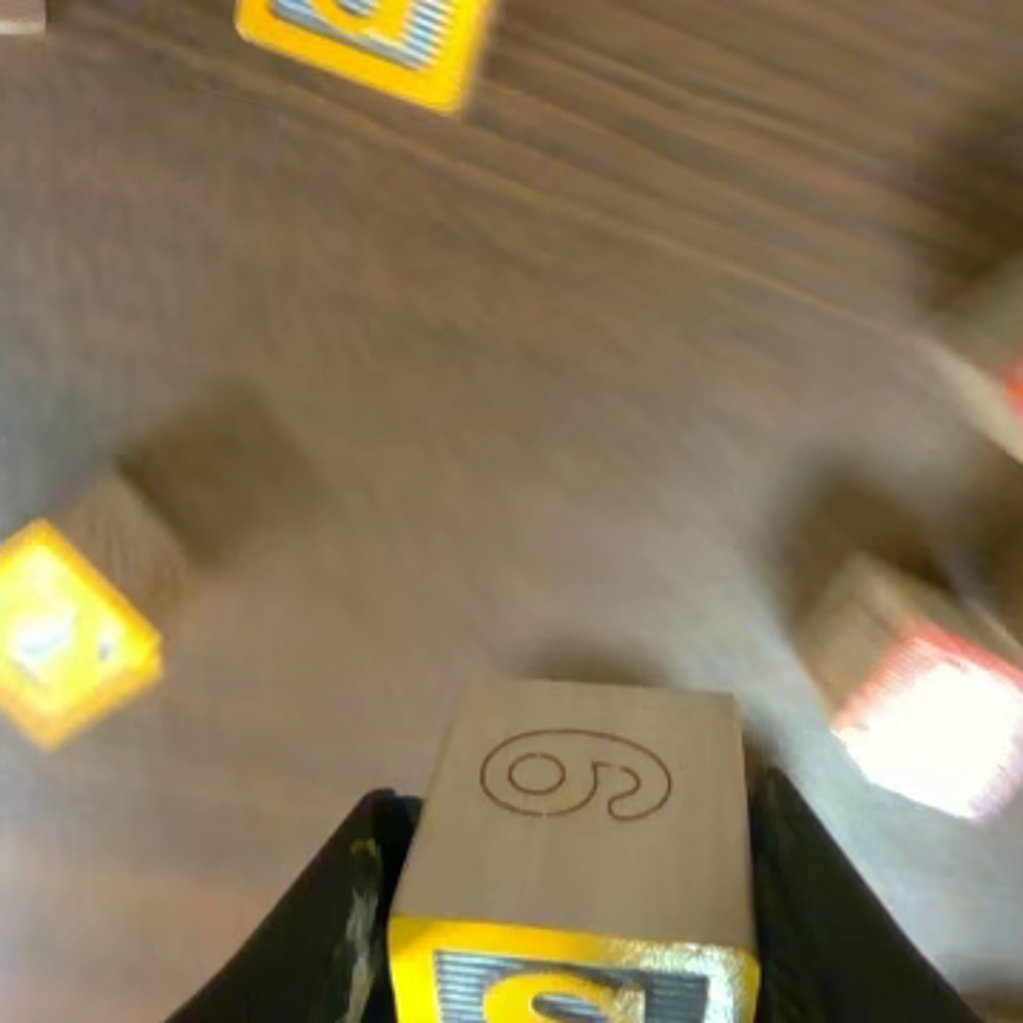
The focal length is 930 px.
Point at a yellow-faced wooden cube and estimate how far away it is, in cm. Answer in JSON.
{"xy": [572, 905], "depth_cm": 7.3}
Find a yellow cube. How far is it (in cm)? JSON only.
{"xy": [402, 44], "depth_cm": 12.1}
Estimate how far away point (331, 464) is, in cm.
17.8
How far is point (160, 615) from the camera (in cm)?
17.1
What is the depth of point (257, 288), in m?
0.16
